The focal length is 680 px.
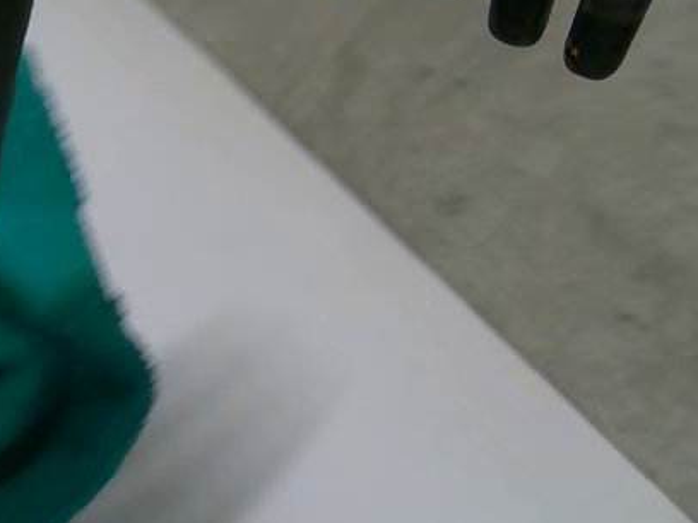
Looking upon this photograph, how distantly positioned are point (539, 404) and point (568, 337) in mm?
75

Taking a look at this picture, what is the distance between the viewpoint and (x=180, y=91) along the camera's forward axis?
708mm

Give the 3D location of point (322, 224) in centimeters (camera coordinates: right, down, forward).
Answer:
(-2.8, -3.8, 69.7)

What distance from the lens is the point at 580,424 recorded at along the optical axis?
728 millimetres

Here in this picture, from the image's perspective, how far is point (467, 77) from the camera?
2.188 feet

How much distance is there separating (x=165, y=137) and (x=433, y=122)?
0.889ft

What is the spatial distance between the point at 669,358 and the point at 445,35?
38.5 cm

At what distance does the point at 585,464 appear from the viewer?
0.688 meters

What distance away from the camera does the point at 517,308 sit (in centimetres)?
71.6

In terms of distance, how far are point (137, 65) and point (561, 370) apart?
0.551 metres

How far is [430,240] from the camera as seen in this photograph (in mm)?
727

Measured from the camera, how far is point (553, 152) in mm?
659

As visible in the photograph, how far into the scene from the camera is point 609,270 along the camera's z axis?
674mm

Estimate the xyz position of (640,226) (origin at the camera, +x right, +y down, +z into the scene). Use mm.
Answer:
(276, -34, 652)

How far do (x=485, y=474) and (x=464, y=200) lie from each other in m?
0.268

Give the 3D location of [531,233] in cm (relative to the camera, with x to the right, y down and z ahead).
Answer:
(18.2, -2.9, 68.9)

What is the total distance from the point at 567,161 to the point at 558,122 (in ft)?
0.128

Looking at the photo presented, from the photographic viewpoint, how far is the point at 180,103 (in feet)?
2.294
